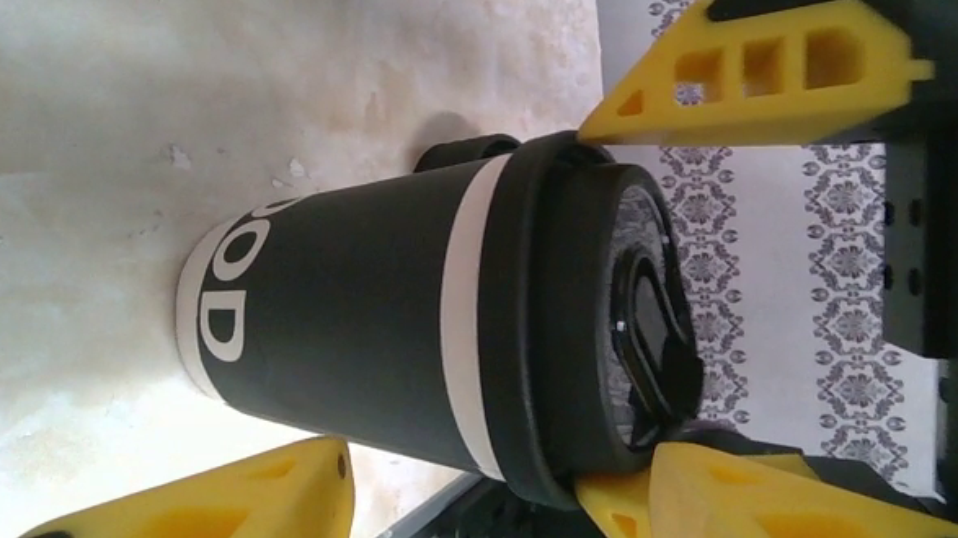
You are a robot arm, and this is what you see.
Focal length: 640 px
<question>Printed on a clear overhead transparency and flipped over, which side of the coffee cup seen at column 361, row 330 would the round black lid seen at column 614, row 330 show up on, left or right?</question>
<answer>Left</answer>
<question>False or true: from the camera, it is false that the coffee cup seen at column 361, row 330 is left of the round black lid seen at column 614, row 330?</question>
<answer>False</answer>
